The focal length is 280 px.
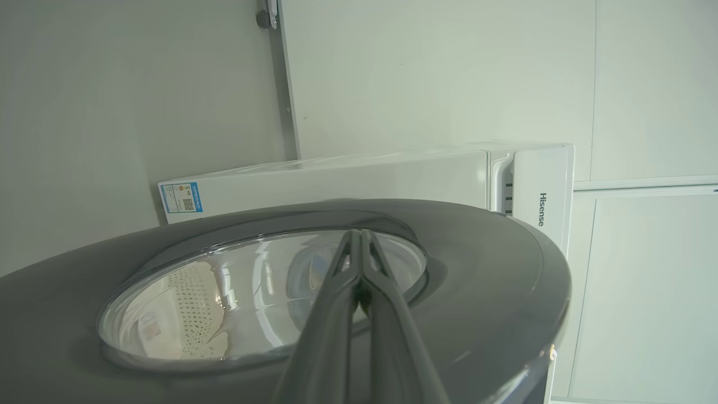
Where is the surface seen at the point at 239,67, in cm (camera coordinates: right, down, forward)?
(-40.2, -43.6, 92.6)

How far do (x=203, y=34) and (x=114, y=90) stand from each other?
351 millimetres

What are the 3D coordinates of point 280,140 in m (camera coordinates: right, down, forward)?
(-0.315, -0.224, 1.125)

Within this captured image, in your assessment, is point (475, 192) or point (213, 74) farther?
point (213, 74)

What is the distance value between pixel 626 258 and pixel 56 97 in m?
1.563

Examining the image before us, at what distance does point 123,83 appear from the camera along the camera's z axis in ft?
1.888

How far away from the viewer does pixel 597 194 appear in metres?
0.876

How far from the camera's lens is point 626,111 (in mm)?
806

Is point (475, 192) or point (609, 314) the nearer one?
point (475, 192)

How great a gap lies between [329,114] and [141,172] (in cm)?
65.7

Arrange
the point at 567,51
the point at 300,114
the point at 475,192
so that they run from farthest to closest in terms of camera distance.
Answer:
the point at 300,114 → the point at 567,51 → the point at 475,192

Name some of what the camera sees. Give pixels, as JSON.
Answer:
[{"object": "door", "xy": [494, 292]}]

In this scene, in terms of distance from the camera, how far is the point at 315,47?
1.029 metres

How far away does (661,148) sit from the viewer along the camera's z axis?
0.798 m

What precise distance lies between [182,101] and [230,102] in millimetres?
181

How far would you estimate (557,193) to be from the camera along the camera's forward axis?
382mm

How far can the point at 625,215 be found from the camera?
0.865 meters

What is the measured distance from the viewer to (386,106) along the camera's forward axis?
1.007m
